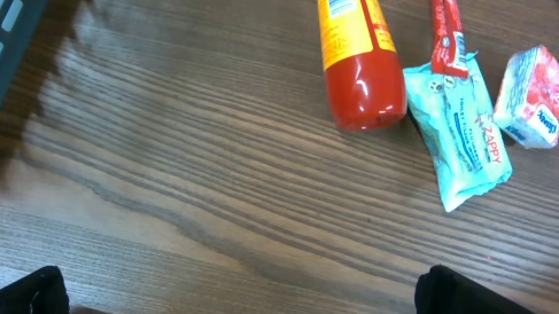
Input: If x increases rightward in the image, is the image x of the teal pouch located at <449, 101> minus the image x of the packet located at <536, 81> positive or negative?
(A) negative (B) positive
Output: (A)
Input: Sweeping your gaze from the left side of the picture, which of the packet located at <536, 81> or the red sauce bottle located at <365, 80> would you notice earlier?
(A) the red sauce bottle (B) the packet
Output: (A)
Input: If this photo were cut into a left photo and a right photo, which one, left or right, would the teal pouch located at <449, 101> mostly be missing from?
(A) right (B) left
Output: (B)
